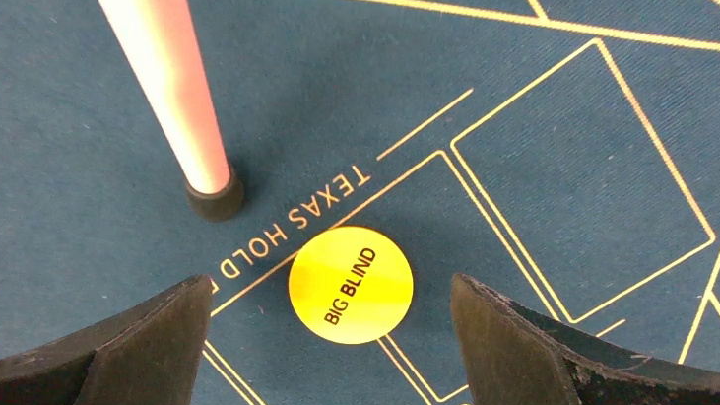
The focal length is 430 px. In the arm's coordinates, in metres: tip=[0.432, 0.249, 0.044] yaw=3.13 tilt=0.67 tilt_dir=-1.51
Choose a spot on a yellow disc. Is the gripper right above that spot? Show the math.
Yellow disc: pixel (350, 285)
Spot straight below the gripper: (330, 292)
Gap right in the image ≈ 0.008 m
Gap up in the image ≈ 0.003 m
Image right, in the arm's axes = (cos(yaw), sin(yaw)) = (cos(3.13), sin(3.13)) = (-1.000, 0.012)
Image up, in the arm's axes = (-sin(yaw), cos(yaw)) = (-0.012, -1.000)
Move = gap right × image right + gap up × image up = 0.008 × (-1.000, 0.012) + 0.003 × (-0.012, -1.000) = (-0.008, -0.003) m
Goal = tip + move = (0.432, 0.249) + (-0.008, -0.003) = (0.424, 0.246) m
Length of the move = √((-0.008)² + (-0.003)²) = 0.009 m
Lined up (within 0.02 m)? 0.009 < 0.02, so yes
